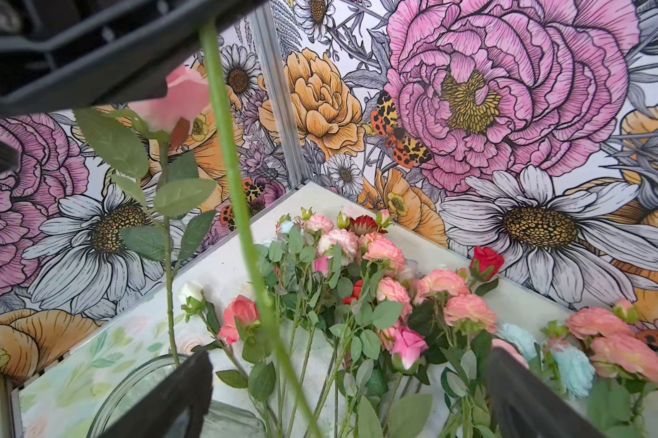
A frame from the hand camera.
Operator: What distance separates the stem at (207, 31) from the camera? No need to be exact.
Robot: 8 cm
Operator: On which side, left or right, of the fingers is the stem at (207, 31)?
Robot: left
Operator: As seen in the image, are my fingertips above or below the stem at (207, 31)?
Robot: below
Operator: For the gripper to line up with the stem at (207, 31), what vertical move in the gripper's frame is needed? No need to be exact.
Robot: 9 cm up
